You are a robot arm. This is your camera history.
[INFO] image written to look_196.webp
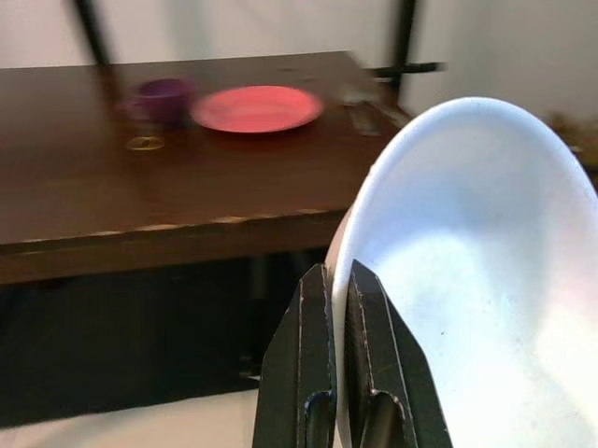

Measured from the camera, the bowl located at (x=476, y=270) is 0.15m away.
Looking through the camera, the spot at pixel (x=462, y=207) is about 0.15m away.
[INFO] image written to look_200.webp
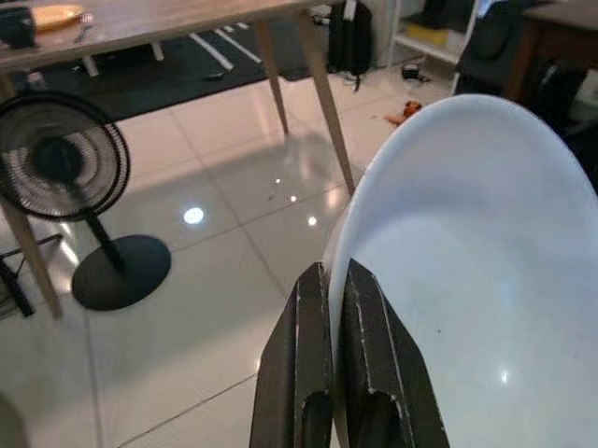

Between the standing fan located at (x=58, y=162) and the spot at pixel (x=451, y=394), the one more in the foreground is the spot at pixel (x=451, y=394).
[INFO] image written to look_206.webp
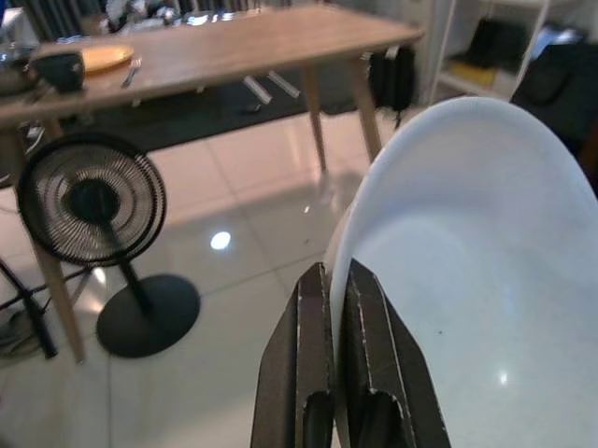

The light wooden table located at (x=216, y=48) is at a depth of 0.94m.
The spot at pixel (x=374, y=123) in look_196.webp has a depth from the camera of 0.61m.
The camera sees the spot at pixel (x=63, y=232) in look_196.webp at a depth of 0.39m.
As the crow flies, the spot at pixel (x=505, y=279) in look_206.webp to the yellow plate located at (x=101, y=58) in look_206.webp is 0.97m.
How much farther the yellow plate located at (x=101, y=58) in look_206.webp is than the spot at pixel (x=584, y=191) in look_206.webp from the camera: 0.72m.
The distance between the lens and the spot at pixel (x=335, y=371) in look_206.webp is 0.08m.
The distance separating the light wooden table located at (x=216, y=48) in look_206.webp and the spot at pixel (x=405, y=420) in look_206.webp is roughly 1.02m.
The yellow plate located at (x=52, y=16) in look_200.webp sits 0.87m from the camera.
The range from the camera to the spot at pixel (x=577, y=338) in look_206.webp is 0.14m.
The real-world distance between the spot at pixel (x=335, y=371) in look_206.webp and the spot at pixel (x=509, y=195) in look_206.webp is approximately 0.10m.
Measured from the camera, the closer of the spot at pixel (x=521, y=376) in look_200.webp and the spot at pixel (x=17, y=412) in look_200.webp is the spot at pixel (x=521, y=376) in look_200.webp.
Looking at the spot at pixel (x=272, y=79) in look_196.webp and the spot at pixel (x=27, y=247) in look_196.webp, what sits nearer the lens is the spot at pixel (x=27, y=247) in look_196.webp.
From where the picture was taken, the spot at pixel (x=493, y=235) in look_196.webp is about 0.15m away.
